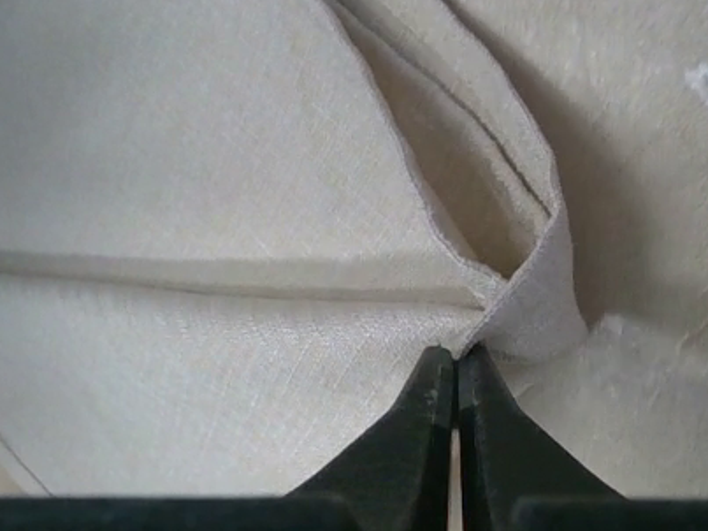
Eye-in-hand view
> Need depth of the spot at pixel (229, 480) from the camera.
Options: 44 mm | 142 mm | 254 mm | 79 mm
254 mm
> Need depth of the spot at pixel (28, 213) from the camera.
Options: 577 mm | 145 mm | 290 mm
290 mm
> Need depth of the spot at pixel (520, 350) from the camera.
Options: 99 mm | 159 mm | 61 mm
159 mm
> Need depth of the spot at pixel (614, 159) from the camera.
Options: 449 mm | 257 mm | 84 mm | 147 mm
147 mm
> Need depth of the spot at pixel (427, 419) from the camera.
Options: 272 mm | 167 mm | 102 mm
102 mm
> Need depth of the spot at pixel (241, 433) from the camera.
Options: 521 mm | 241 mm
241 mm
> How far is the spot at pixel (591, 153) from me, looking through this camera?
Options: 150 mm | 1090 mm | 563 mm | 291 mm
150 mm
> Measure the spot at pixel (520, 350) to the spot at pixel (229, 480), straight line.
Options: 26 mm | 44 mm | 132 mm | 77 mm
132 mm
